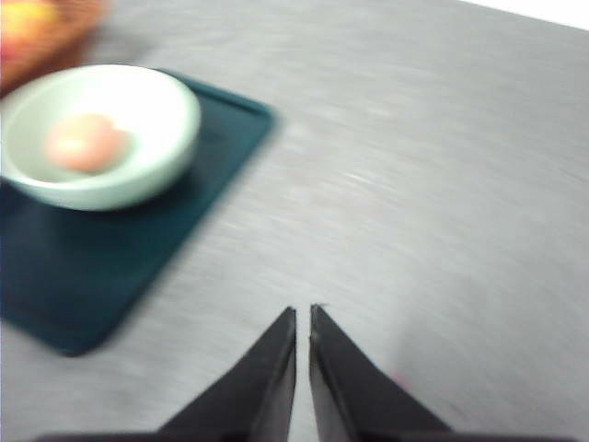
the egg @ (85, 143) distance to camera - 0.318 m
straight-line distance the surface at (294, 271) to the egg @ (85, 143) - 0.186 m
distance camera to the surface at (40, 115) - 0.311 m
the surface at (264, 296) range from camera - 0.293 m
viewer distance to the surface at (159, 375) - 0.257 m
